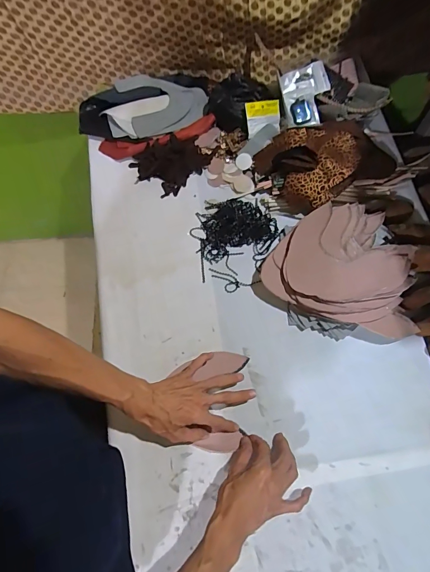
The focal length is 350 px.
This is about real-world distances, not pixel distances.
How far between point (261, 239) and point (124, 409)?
41.9 cm

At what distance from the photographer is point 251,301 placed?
664mm

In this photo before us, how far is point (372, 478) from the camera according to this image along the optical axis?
0.56 meters

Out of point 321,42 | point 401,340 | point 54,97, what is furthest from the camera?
point 54,97

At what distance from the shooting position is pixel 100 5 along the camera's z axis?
69.3 centimetres

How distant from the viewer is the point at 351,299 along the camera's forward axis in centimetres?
58.9

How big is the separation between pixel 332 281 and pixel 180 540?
0.48m

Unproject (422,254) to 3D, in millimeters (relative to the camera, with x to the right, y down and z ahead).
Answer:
(383, -58, 637)

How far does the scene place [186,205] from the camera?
73.7cm

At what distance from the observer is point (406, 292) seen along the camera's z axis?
0.63 metres

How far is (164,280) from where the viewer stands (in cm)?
66.5

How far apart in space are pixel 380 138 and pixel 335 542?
80.1 cm

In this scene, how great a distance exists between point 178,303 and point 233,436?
0.833 ft

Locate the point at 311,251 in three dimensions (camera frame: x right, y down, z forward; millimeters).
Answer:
(174, -62, 623)

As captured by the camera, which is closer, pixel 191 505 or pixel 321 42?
pixel 191 505

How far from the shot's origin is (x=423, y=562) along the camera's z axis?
51.7 centimetres

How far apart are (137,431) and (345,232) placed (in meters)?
0.50

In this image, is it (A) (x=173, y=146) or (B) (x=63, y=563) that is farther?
(A) (x=173, y=146)

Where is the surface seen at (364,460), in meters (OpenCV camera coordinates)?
(0.245, 0.285, 0.563)

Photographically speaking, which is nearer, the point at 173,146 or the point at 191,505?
the point at 191,505

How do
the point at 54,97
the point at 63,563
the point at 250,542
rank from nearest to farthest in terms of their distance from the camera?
the point at 63,563 < the point at 250,542 < the point at 54,97

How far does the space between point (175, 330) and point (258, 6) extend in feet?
2.25

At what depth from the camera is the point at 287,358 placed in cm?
62.9
